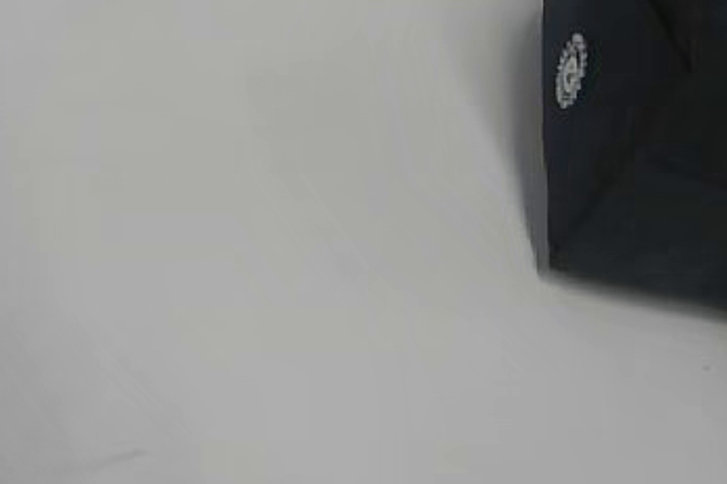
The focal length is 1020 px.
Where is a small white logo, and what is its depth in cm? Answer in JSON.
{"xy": [569, 78], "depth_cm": 44.9}
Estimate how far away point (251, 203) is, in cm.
46.6
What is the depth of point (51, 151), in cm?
48.4
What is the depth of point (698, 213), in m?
0.402
